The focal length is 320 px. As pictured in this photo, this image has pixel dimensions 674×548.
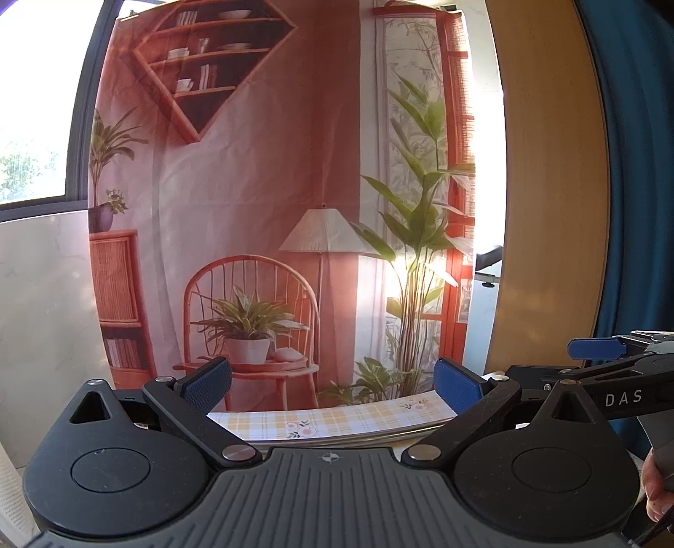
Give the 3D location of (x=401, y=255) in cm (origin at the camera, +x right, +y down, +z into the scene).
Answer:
(20.6, -8.9, 90.9)

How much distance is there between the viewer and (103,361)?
974mm

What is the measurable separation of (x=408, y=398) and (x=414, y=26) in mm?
1127

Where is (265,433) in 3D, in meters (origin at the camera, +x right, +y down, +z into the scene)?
(-0.134, 0.302, 0.588)

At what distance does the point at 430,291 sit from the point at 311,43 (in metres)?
0.84

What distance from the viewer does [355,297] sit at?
923 mm

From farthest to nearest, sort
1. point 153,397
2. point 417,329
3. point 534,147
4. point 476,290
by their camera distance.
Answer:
point 476,290 → point 417,329 → point 534,147 → point 153,397

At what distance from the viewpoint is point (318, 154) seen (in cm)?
81.2

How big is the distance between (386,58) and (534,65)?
0.45 m

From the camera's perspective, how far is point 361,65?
763 mm

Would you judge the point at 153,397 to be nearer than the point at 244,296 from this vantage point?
Yes

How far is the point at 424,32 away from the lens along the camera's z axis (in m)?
0.75

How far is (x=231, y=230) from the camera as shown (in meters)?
0.83

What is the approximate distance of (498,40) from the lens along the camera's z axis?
0.64m

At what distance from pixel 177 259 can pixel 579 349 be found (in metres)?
0.91

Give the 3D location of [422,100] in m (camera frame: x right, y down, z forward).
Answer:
(0.276, -0.560, 0.808)

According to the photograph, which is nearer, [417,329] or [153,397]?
[153,397]

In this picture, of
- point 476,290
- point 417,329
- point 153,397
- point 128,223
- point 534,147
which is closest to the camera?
point 153,397

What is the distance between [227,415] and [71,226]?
0.90 m

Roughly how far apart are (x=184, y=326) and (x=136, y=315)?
0.545 feet

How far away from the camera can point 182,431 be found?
0.07 meters

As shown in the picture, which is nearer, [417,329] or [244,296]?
[244,296]

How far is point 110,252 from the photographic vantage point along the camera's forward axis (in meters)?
0.79
